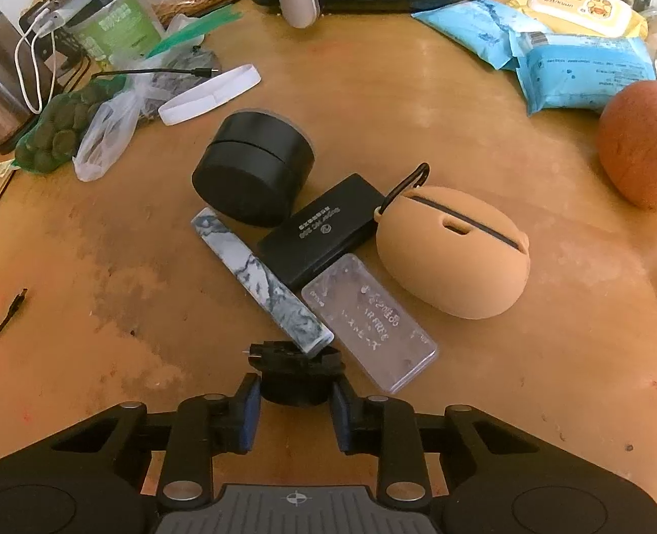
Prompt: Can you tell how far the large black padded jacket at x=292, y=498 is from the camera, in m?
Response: I don't see a large black padded jacket.

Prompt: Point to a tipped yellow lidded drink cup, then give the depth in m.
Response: I can't spot any tipped yellow lidded drink cup.

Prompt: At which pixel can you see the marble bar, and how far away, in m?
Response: x=260, y=284, 0.189 meters

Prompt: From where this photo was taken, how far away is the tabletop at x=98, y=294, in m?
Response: 0.229 meters

